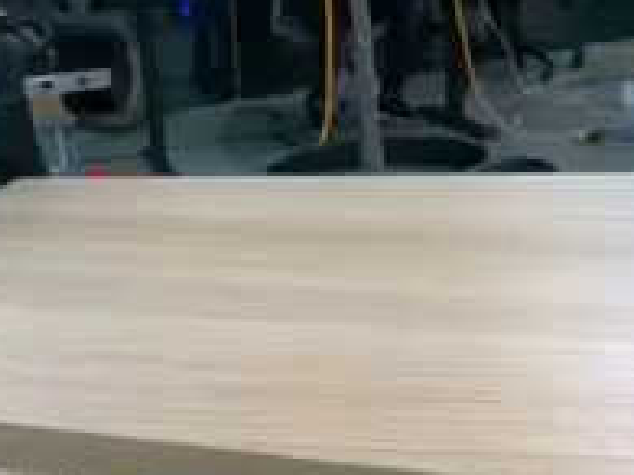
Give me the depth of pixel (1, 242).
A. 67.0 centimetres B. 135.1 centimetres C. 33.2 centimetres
C.
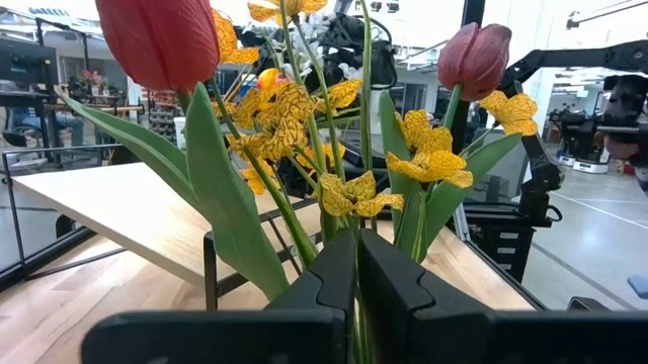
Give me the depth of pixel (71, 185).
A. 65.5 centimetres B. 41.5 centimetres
B.
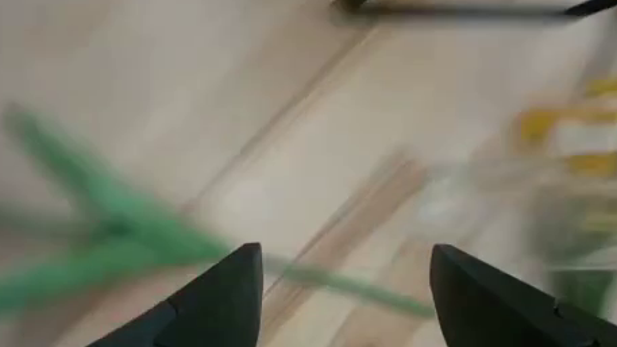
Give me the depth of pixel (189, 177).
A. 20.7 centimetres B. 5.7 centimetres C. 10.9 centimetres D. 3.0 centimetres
A.
